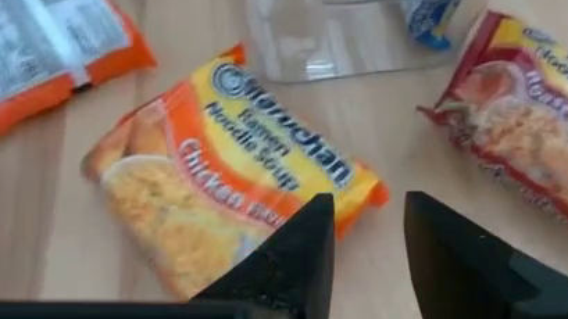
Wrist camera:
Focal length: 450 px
To line the gripper up with the orange chicken packet at (34,39), it should move 18.7 cm to the left and 1.4 cm up.
In this image, the depth of the orange chicken packet at (34,39) is roughly 27.1 cm.
